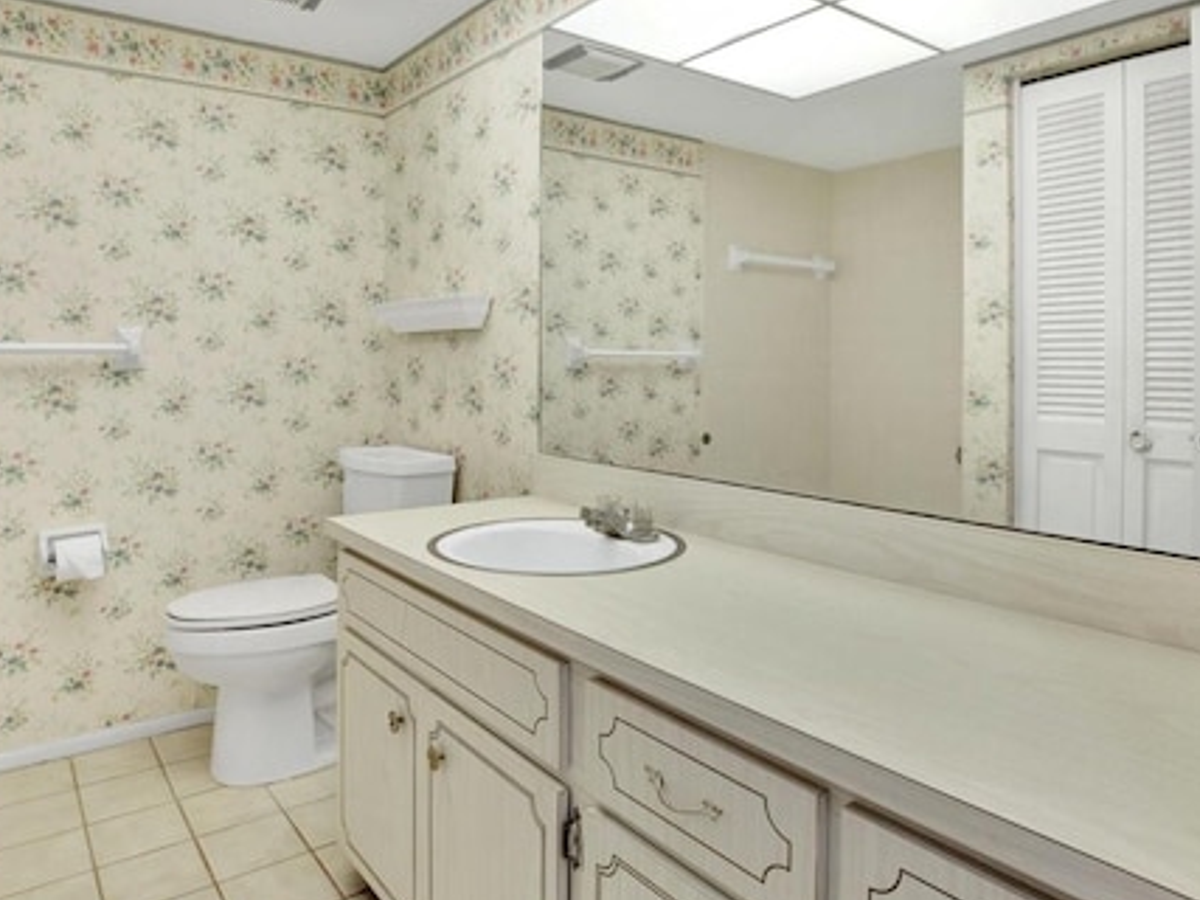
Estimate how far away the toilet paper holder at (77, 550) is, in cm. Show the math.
Opposite edges: (39, 552), (106, 552)
True span ≈ 19.1 cm
Span in the image = 106 - 39 = 67 px
Focal length ≈ 830 px
Distance = focal length × true span / span in the image = 830 × 19.1 / 67 = 236.6 cm
